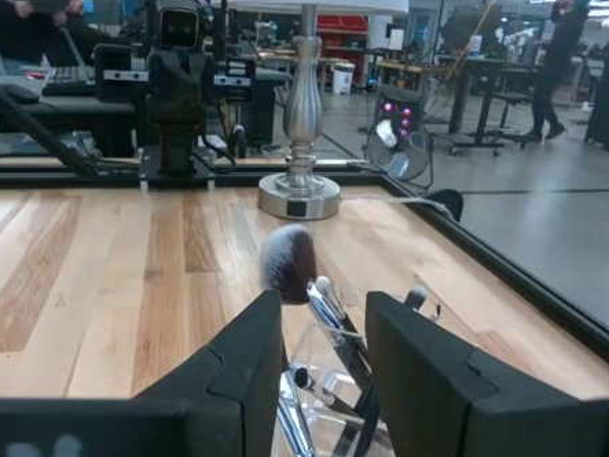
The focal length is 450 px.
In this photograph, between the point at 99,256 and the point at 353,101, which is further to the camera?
the point at 353,101

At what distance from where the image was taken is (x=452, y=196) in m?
0.707

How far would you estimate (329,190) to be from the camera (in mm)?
675

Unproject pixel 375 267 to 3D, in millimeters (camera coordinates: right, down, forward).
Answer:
(83, 46, 526)

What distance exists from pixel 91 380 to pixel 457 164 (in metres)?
4.293

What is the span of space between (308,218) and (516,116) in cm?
517.7

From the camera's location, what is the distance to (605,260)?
263.3cm

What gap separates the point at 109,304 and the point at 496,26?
16.075 feet

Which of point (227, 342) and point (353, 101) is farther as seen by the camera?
point (353, 101)

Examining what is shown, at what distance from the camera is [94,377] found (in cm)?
32.3

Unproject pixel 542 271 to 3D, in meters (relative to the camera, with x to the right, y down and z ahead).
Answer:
(1.271, 0.232, 2.447)

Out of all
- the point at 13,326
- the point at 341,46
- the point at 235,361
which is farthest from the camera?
the point at 341,46

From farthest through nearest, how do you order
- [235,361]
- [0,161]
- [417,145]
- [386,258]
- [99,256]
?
[417,145] → [0,161] → [386,258] → [99,256] → [235,361]

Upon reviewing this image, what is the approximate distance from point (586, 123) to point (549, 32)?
106.5 cm

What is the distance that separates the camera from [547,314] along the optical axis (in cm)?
45.5

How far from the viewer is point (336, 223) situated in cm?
63.6

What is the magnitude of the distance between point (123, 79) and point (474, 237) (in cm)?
48.1

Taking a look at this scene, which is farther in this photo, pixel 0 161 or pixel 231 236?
pixel 0 161

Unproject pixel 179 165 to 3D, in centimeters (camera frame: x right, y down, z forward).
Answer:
(-20.5, -10.2, 72.2)

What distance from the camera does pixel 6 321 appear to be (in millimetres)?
374

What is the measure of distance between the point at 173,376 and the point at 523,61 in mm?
5260

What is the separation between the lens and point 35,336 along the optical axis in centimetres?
35.9

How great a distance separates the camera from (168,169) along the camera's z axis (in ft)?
2.370
